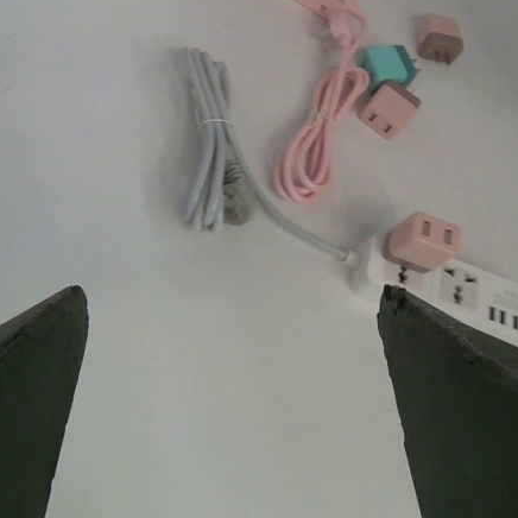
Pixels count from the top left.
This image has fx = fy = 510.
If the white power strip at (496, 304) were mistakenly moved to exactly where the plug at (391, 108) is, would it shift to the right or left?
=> left
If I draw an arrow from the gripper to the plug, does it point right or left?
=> right
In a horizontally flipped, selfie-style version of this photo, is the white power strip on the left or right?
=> left
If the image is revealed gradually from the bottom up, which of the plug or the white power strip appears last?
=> the plug
